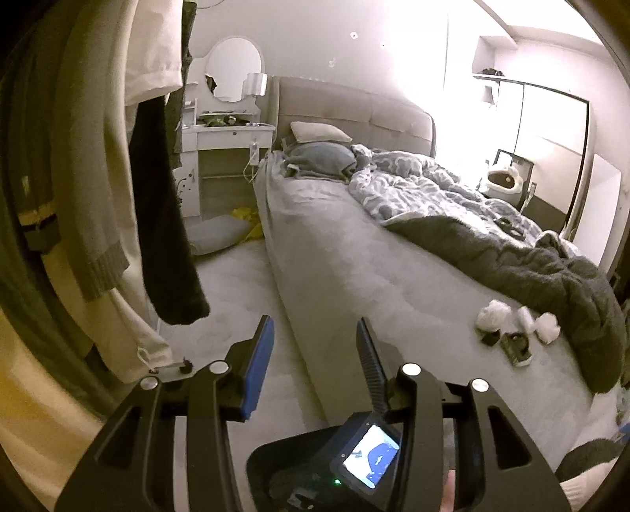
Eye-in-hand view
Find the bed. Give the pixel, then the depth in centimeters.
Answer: <354, 276>, 50.2 centimetres
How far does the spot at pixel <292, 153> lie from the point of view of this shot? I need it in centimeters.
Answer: about 125.3 centimetres
